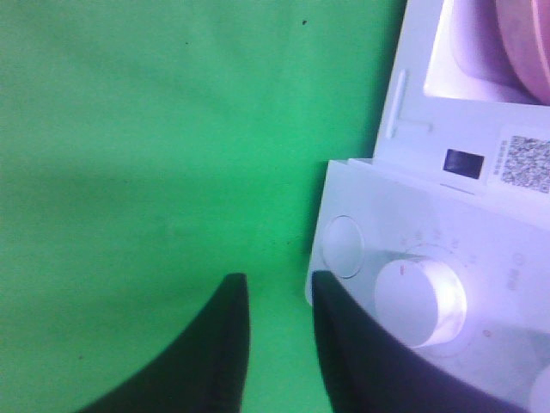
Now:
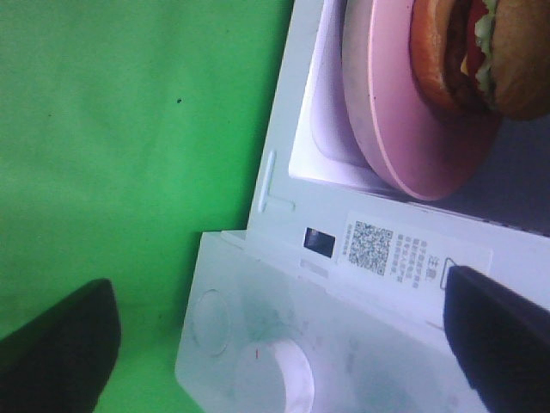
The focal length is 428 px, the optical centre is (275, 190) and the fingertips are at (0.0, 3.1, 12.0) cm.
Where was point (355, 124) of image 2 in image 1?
[507, 28]
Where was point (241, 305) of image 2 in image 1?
[376, 228]
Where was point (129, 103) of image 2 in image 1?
[256, 27]
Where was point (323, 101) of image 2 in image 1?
[464, 10]
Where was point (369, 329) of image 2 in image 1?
[541, 243]
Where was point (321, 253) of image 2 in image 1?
[466, 175]
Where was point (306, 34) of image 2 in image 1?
out of view
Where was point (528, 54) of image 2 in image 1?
out of view
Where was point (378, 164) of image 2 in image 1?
[533, 75]
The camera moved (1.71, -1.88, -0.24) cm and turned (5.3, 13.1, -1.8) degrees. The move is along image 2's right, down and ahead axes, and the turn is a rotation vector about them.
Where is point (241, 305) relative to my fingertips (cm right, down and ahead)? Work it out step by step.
Match in image 1: (376, 228)
Lens distortion: small
With the camera's turn undone = (376, 228) rotated by (-5.3, -13.1, 1.8) degrees = (275, 269)
Disparity in y = 269 - 305 = -36 px
Pixels from centre = 269 - 190 = 79 px
Depth = (focal length * move down - pixels from centre * move ahead) / disparity = (428 * (-1.88) - 79 * (-0.24)) / (-36) = (-804.64 - (-18.96)) / (-36) = -785.68 / (-36) = 21.8 cm
Right of the camera = (x - centre x) * depth / focal length = (241 - 275) * 21.8 / 428 = -1.7 cm
Down from the camera = (y - centre y) * depth / focal length = (305 - 190) * 21.8 / 428 = 5.9 cm
Offset = (right, down, depth) - fingertips = (-1.7, 5.9, 21.8) - (0.0, 3.1, 12.0) = (-1.7, 2.8, 9.8) cm
Between the fingers? no
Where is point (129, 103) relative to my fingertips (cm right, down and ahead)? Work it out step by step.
Match in image 1: (256, 27)
Lens distortion: small
With the camera's turn undone = (256, 27) rotated by (-5.3, -13.1, 1.8) degrees = (162, 64)
Disparity in y = 64 - 103 = -39 px
Pixels from centre = 64 - 190 = -126 px
Depth = (focal length * move down - pixels from centre * move ahead) / disparity = (428 * (-1.88) - (-126) * (-0.24)) / (-39) = (-804.64 - 30.24) / (-39) = -834.88 / (-39) = 21.4 cm
Right of the camera = (x - centre x) * depth / focal length = (129 - 275) * 21.4 / 428 = -7.3 cm
Down from the camera = (y - centre y) * depth / focal length = (103 - 190) * 21.4 / 428 = -4.3 cm
Offset = (right, down, depth) - fingertips = (-7.3, -4.3, 21.4) - (0.0, 3.1, 12.0) = (-7.3, -7.4, 9.4) cm
Between the fingers? no
